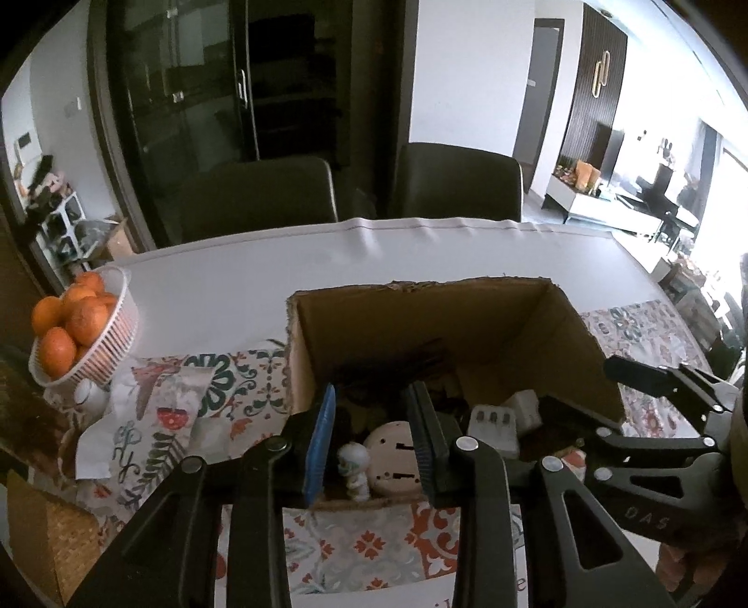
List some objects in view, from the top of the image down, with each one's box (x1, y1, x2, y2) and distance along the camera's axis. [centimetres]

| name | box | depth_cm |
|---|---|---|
| black chair | [388, 143, 524, 222] | 69.7 |
| black chair | [179, 157, 338, 242] | 53.4 |
| cardboard box | [287, 277, 625, 423] | 29.0 |
| white power strip | [468, 405, 519, 459] | 23.9 |
| round beige plastic object | [364, 421, 422, 496] | 21.1 |

